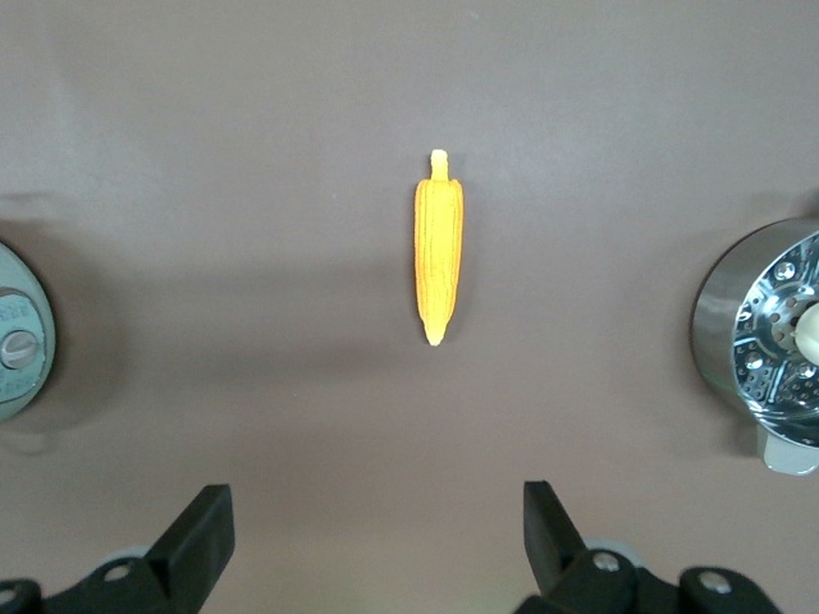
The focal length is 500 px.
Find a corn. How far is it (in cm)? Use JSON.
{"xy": [439, 197], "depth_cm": 51.0}
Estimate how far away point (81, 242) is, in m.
0.57
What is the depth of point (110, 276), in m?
0.58
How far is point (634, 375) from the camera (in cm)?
58.2
